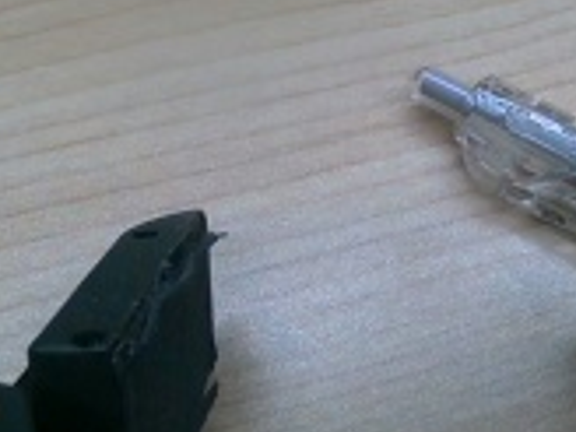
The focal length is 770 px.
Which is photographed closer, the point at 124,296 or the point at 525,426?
the point at 124,296

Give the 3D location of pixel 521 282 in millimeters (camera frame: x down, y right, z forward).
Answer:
(10, 35, 113)

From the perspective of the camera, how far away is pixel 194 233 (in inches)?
3.59

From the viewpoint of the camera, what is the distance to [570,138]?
0.115m

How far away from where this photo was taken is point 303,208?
122 mm

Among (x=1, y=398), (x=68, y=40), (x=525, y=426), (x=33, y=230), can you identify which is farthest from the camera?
(x=68, y=40)

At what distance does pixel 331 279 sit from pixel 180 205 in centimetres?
2.7

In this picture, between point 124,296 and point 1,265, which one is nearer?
point 124,296

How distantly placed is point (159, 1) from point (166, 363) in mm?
89

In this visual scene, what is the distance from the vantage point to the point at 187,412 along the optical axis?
3.35 inches

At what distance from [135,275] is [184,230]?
0.038ft

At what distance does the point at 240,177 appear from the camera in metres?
0.125

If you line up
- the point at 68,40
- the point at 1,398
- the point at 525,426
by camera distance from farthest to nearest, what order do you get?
the point at 68,40, the point at 525,426, the point at 1,398

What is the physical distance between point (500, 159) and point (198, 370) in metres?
0.059

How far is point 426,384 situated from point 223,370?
2.9 cm

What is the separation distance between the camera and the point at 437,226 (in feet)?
0.389

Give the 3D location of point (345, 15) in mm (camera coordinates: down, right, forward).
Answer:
(-37, 11, 142)

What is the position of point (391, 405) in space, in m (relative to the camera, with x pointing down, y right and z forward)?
(0.026, 0.014, 0.105)

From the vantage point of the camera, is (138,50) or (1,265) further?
(138,50)

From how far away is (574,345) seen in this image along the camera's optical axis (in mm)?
107

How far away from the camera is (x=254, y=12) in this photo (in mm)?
144

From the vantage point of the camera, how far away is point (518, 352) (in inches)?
4.22
